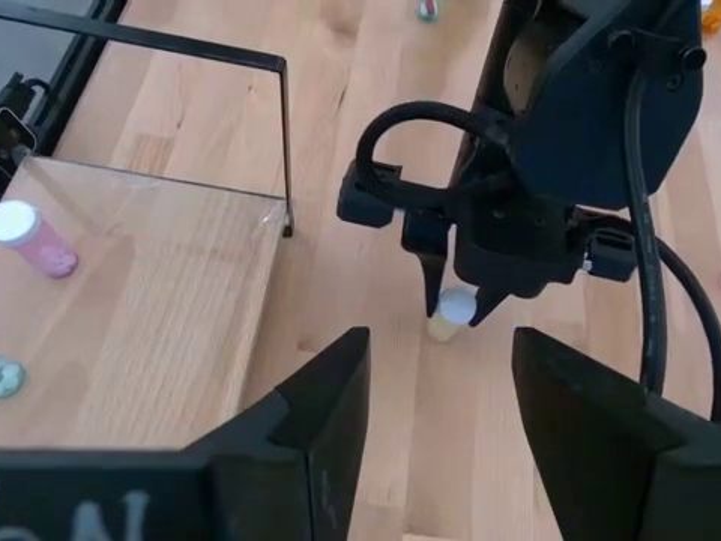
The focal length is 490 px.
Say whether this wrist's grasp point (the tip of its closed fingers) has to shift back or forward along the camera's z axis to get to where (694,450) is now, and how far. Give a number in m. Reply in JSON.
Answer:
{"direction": "back", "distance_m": 0.053}

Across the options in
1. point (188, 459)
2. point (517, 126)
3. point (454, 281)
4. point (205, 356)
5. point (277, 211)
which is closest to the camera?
point (188, 459)

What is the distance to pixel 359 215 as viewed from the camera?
11.09 inches

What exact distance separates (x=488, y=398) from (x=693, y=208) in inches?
11.57

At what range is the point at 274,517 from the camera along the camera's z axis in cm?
5.2

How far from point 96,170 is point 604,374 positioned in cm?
38.9

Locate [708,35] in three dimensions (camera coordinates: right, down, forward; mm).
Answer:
(425, -287, 566)

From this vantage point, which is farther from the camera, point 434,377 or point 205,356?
point 434,377

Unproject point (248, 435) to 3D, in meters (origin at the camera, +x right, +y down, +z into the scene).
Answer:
(-0.014, 0.021, 0.063)

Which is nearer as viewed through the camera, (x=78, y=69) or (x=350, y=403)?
(x=350, y=403)

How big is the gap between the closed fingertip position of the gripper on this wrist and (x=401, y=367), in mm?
274

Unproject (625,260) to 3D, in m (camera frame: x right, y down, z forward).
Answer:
(0.153, -0.006, 0.273)

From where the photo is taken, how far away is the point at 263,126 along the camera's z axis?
0.46 m

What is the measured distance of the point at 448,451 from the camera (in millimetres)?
354

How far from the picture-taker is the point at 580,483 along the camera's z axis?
0.245 feet

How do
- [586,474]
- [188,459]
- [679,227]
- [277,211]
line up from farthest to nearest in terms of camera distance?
[679,227], [277,211], [586,474], [188,459]

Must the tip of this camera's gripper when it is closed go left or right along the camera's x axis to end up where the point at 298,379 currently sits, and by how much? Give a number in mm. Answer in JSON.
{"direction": "left", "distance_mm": 27}

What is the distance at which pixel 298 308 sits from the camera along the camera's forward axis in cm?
38.9

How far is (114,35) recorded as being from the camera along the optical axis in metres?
0.25

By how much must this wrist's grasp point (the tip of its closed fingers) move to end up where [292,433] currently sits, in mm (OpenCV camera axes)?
(-25, 3, -45)

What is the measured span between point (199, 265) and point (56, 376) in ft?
0.36

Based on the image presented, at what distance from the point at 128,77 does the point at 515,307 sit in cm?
41.2

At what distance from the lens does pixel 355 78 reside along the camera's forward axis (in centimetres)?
48.8

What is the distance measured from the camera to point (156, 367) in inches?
12.56

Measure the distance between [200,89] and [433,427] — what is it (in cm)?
36.9

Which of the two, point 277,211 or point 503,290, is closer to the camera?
point 503,290
